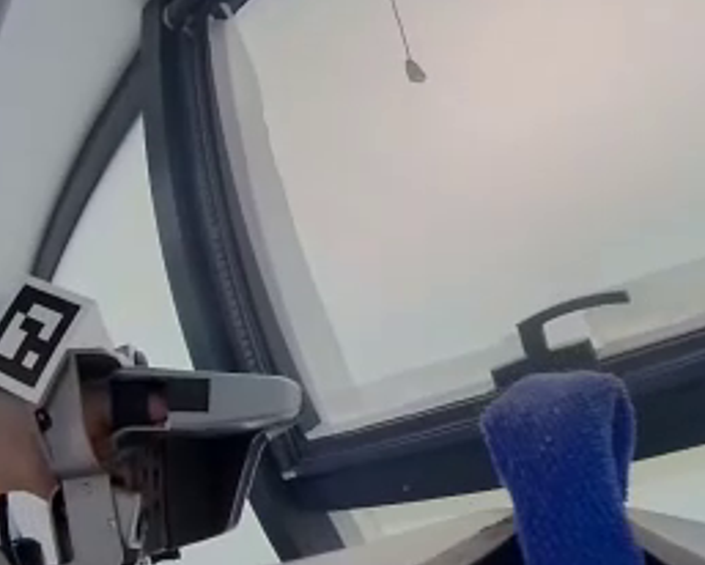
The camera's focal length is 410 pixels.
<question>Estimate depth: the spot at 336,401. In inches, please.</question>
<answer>Roughly 25.5 in.</answer>
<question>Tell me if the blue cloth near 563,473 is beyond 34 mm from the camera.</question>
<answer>Yep.</answer>
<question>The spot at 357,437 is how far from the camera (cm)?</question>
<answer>Roughly 54.4 cm.</answer>
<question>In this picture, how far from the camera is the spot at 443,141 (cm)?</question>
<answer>Roughly 48.5 cm.</answer>
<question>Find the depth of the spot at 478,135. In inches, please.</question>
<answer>Roughly 17.8 in.</answer>
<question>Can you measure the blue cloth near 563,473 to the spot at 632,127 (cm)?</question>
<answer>Roughly 40.0 cm.</answer>
